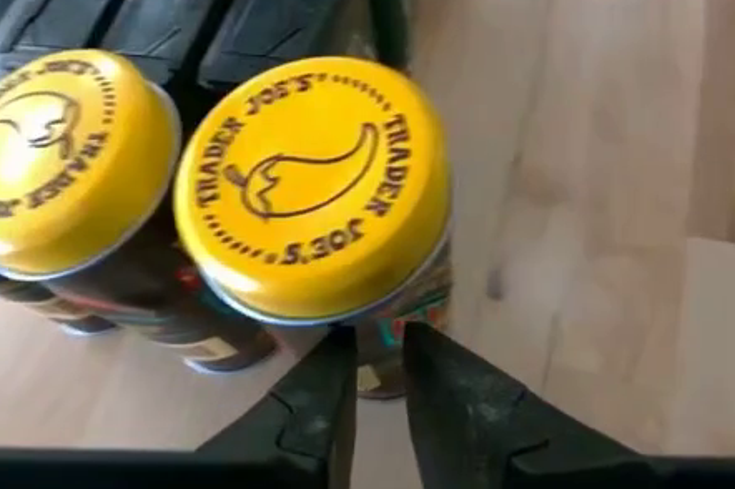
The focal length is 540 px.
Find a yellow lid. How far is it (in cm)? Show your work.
Position in the image: (315, 172)
Edge pixels: (175, 188), (448, 188)
Span in the image = 448 - 175 = 273 px
Physical span ≈ 4.6 cm
Depth = focal length × physical span / span in the image = 540 × 4.6 / 273 = 9.1 cm
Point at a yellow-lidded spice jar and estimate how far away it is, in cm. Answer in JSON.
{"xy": [59, 162], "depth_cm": 9.9}
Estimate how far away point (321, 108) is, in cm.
9.2
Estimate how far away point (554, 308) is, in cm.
22.2
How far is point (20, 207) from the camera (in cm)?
9.6
